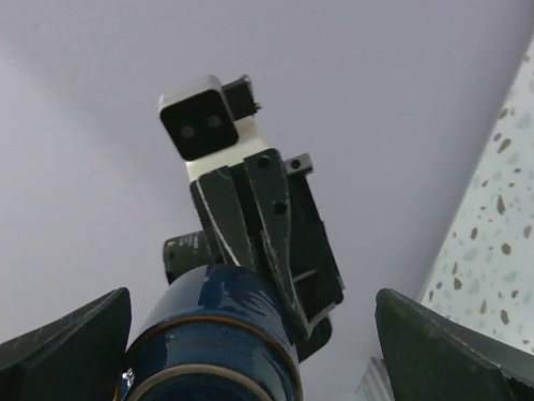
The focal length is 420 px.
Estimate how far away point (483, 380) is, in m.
0.075
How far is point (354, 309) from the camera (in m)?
0.814
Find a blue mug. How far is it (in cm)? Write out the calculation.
Position in the image: (210, 397)
Endpoints: (120, 385), (298, 376)
Apparent size = √((298 - 120)² + (385 - 376)²) = 178 px
Real size ≈ 5.8 cm
Distance from the camera = focal length × real size / apparent size = 420 × 5.8 / 178 = 13.7 cm
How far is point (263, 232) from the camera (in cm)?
22.4
